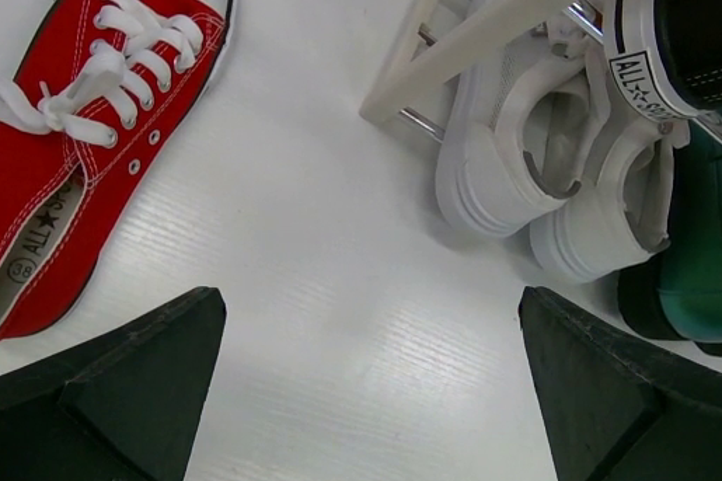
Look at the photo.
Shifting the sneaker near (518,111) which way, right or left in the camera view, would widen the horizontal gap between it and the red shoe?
right
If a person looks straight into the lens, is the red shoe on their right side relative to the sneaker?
yes
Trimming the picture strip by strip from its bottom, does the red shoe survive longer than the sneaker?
no
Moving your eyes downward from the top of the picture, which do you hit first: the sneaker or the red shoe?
the sneaker
